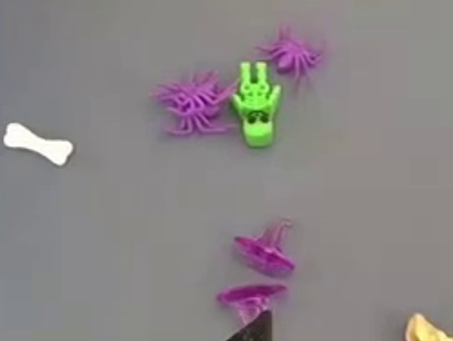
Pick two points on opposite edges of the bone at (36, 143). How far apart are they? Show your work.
Actual size ≈ 2.5 cm
Endpoints: (6, 132), (69, 155)
Size in the image = √((69 - 6)² + (155 - 132)²) = 67 px
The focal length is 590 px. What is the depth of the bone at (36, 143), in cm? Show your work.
Depth = focal length · actual size / size in the image = 590 · 2.5 / 67 = 22.0 cm
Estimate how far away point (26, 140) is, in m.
0.218
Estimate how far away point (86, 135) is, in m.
0.225
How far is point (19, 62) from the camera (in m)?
0.234
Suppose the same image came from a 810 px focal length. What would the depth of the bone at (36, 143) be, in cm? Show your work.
Depth = focal length · actual size / size in the image = 810 · 2.5 / 67 = 30.2 cm
